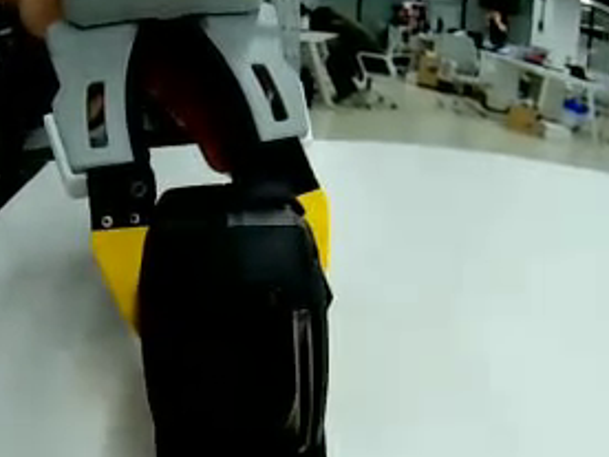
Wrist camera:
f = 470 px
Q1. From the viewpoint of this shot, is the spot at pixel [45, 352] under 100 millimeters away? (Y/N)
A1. N

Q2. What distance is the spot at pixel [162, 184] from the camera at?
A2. Approx. 419 millimeters

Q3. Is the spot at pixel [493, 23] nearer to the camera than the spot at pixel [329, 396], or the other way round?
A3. The spot at pixel [329, 396]

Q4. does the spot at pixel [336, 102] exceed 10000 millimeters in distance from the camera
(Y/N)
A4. N

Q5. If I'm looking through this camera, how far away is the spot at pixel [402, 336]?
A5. Approx. 228 millimeters

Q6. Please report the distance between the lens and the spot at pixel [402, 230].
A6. Approx. 344 millimeters

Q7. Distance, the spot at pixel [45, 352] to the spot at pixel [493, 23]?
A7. Approx. 6582 millimeters

